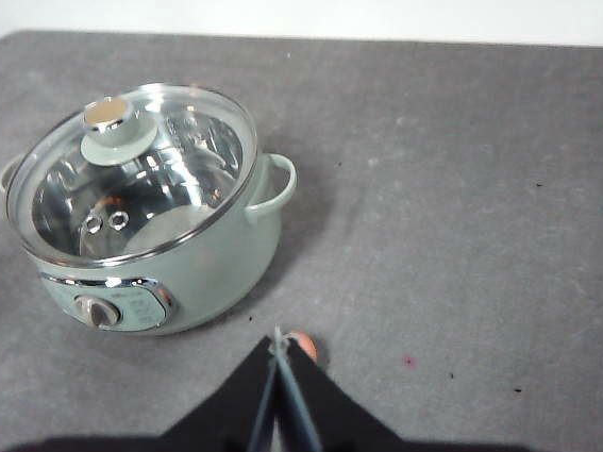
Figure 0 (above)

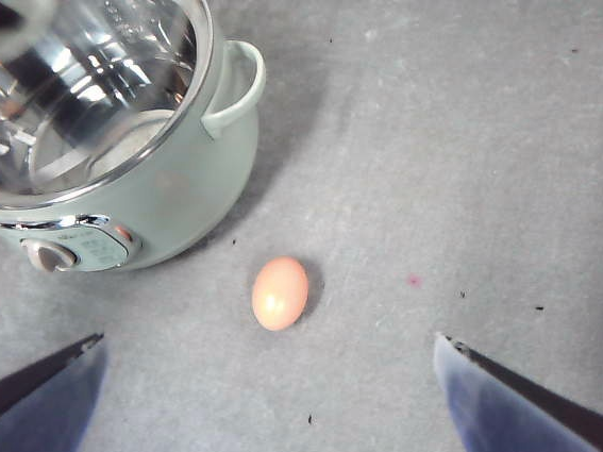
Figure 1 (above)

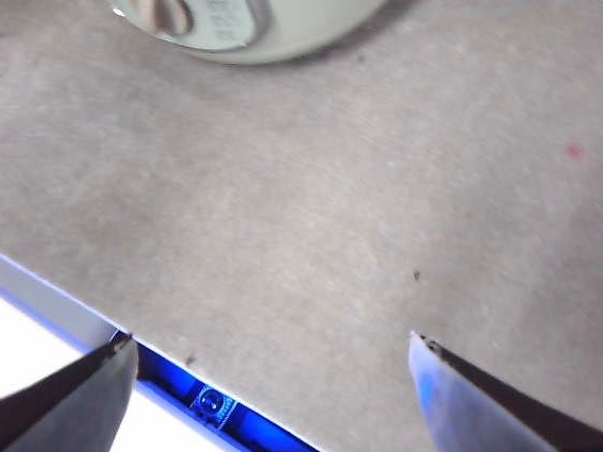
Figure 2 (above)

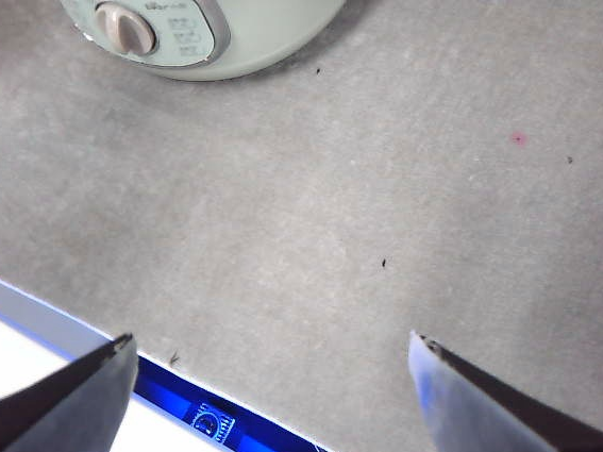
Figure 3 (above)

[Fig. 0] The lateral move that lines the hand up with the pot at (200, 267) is 7 cm to the left.
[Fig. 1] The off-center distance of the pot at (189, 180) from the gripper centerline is 7 cm to the left.
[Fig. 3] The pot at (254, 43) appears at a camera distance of 34 cm.
